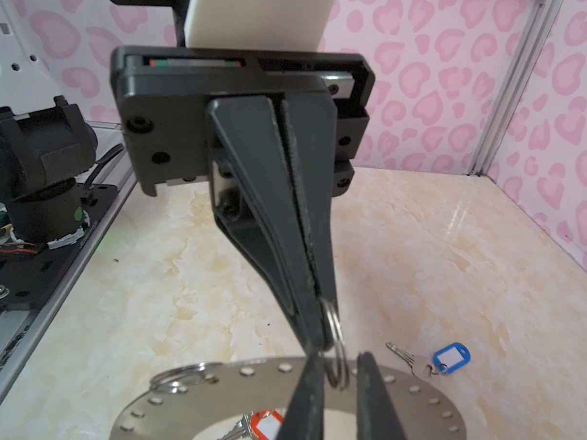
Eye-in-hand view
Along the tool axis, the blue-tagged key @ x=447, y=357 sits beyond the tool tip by 6.7 inches.
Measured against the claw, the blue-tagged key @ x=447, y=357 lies right.
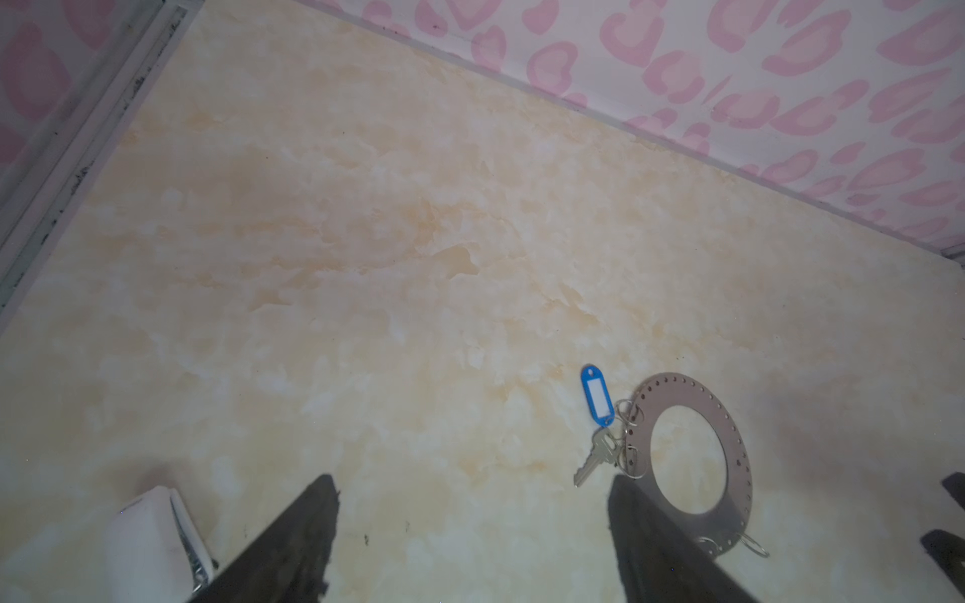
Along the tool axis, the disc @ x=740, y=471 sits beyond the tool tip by 5.9 inches.
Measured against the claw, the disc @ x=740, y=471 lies right.
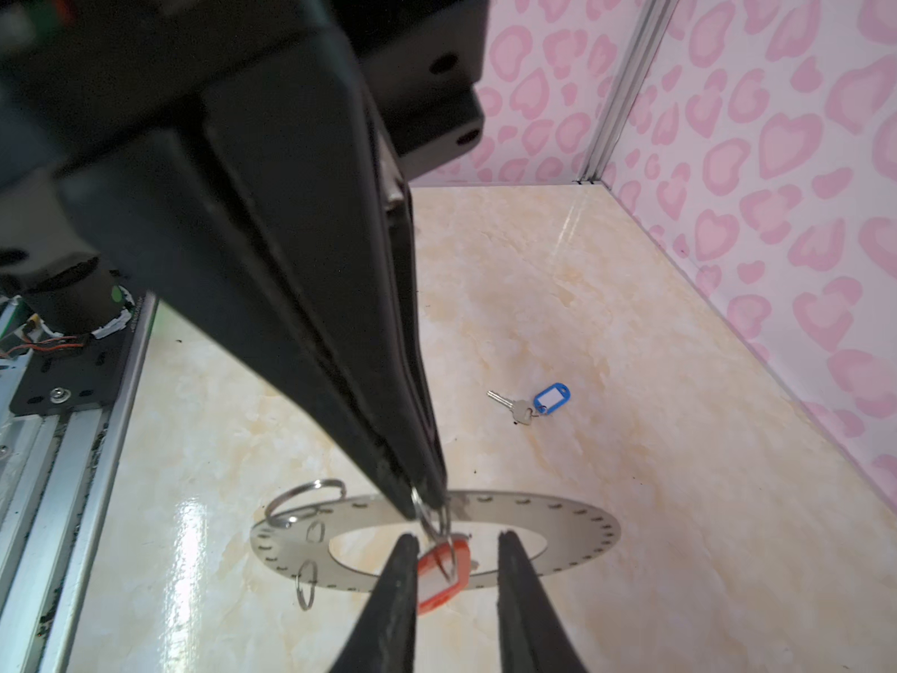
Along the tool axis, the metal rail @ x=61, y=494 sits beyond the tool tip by 5.8 inches.
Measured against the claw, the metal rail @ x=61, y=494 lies left.
